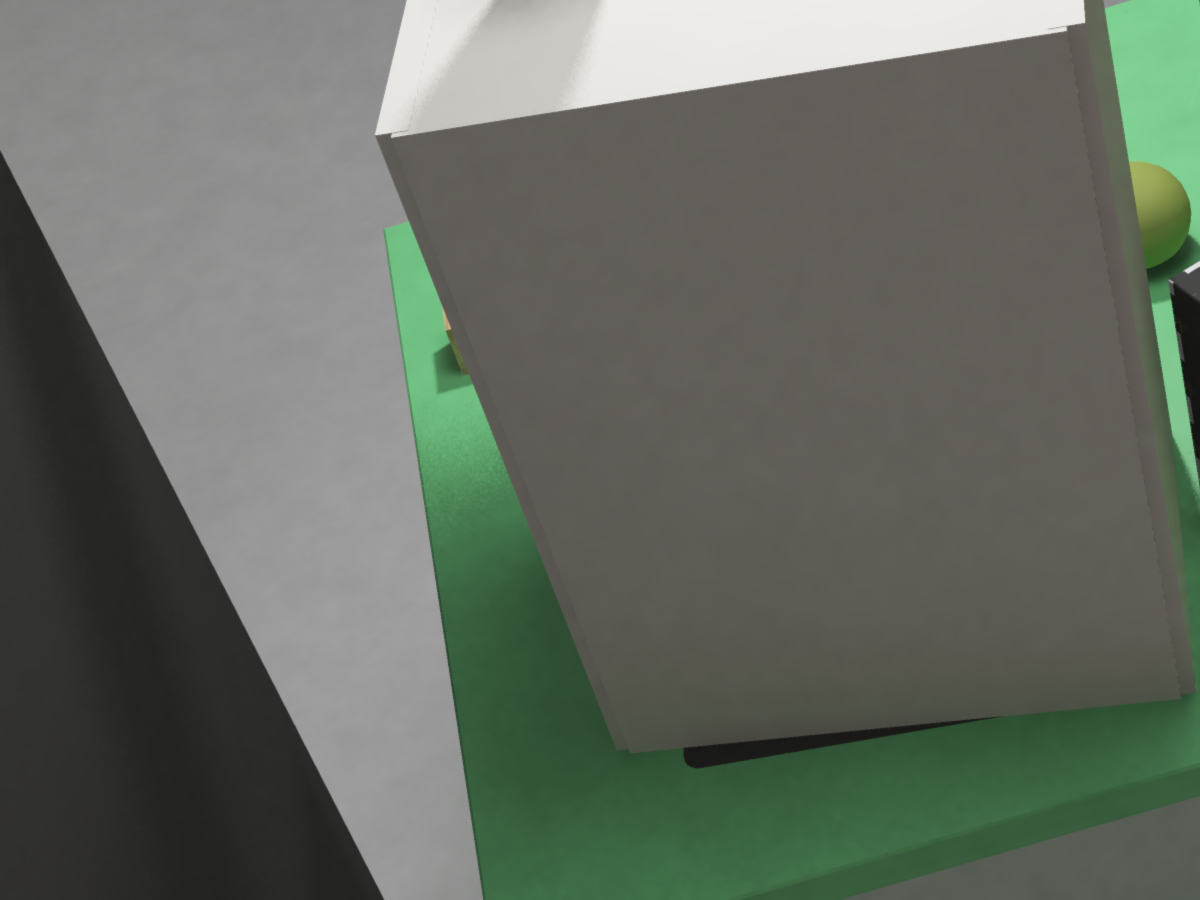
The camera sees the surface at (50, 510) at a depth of 1.91 m.
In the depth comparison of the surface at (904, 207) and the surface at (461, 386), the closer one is the surface at (904, 207).
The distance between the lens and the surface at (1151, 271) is 1.89 m.
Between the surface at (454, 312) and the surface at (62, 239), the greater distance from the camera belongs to the surface at (62, 239).
